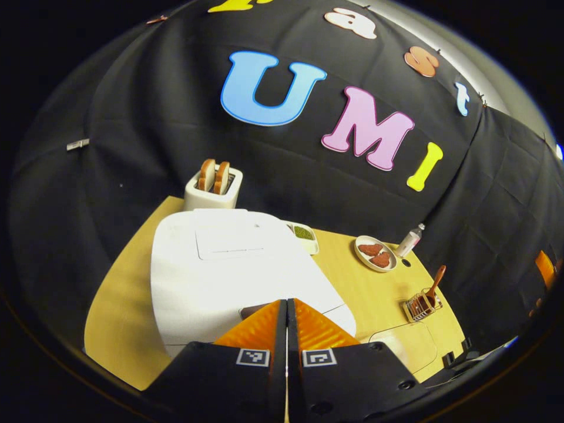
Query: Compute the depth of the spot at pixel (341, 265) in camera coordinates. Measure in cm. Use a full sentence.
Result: The distance between the camera and the spot at pixel (341, 265) comes out to 56.1 centimeters.
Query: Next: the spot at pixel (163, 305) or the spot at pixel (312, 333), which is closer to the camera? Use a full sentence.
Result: Of the two, the spot at pixel (163, 305) and the spot at pixel (312, 333), the one nearest the camera is the spot at pixel (312, 333).
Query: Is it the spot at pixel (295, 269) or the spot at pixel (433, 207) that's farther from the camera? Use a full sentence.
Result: Of the spot at pixel (295, 269) and the spot at pixel (433, 207), the camera is farther from the spot at pixel (433, 207).
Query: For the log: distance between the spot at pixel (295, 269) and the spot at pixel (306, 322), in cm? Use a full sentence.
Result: The real-world distance between the spot at pixel (295, 269) and the spot at pixel (306, 322) is approximately 14.0 centimeters.
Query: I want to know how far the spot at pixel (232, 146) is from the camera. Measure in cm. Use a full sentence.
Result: The distance between the camera and the spot at pixel (232, 146) comes out to 56.9 centimeters.
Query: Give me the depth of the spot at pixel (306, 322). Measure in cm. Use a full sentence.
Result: The spot at pixel (306, 322) sits 10.3 centimeters from the camera.
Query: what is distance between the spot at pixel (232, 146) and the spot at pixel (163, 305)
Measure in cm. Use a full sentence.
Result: Measured in 3D, the distance from the spot at pixel (232, 146) to the spot at pixel (163, 305) is 55.5 centimeters.
